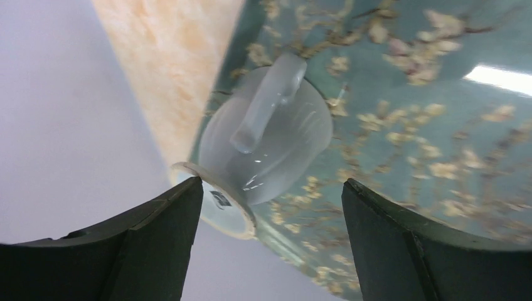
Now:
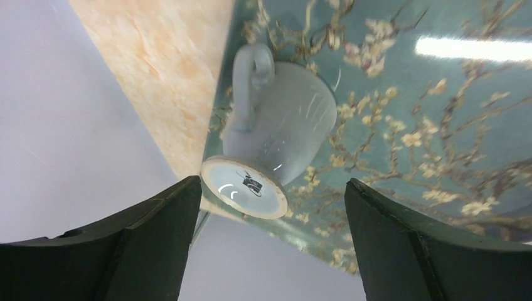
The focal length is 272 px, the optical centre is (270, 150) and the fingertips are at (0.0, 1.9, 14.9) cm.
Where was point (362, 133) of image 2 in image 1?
[383, 152]
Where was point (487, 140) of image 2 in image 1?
out of view
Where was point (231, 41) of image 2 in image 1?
[247, 10]
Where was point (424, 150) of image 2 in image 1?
[455, 185]
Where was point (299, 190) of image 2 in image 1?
[295, 199]
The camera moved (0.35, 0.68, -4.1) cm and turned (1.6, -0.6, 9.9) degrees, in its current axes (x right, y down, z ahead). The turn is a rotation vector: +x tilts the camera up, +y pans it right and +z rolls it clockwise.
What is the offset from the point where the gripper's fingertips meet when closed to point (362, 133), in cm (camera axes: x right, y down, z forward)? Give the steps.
Match in image 1: (383, 152)
Lens distortion: small
Without the rotation = (383, 152) rotated by (-1.6, 0.6, -9.9) degrees = (386, 140)
Disparity in x = 386 − 362 = 24 px
Pixels from centre = 386 − 270 = 116 px
Depth = (focal length × move right − pixels from centre × move ahead) ÷ disparity = (272 × 0.35 − 116 × (-4.1)) ÷ 24 = (95.2 − (-475.6)) ÷ 24 = 570.8 ÷ 24 = 23.8 cm
Right of the camera = (x − centre x) × depth ÷ focal length = (362 − 270) × 23.8 ÷ 272 = 8.0 cm
Down from the camera = (y − centre y) × depth ÷ focal length = (133 − 150) × 23.8 ÷ 272 = -1.5 cm
Offset = (right, down, depth) − fingertips = (8.0, -1.5, 23.8) − (0.0, 1.9, 14.9) = (8.0, -3.4, 8.9) cm
Between the fingers? no
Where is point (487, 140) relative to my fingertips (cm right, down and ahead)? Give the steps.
Match in image 1: out of view, so can't triangulate
Depth ≈ 19.5 cm
Right of the camera ≈ 15.8 cm
Down from the camera ≈ -0.7 cm
Offset = (right, down, depth) − fingertips = (15.8, -0.7, 19.5) − (0.0, 1.9, 14.9) = (15.8, -2.6, 4.6) cm
Between the fingers? no
